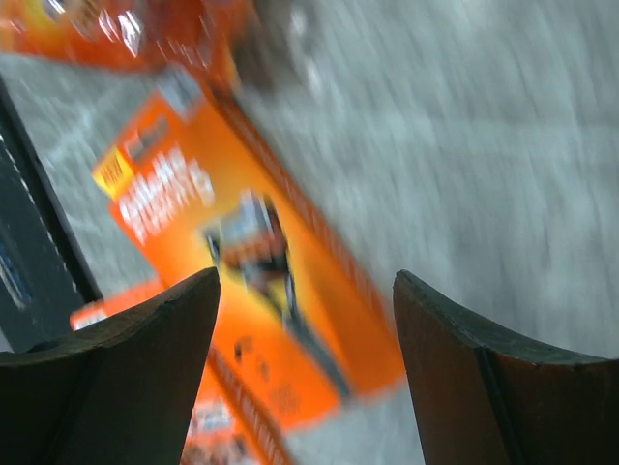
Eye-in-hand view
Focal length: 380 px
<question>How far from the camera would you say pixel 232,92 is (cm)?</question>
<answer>About 20.3 centimeters</answer>
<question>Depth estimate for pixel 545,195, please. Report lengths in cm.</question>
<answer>About 17.2 centimeters</answer>
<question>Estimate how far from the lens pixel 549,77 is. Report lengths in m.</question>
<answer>About 0.158 meters</answer>
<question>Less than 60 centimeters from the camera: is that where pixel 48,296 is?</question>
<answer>Yes</answer>
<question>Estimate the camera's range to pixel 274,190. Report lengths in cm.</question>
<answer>About 18.9 centimeters</answer>
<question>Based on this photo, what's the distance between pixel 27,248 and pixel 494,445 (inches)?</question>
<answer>About 13.7 inches</answer>
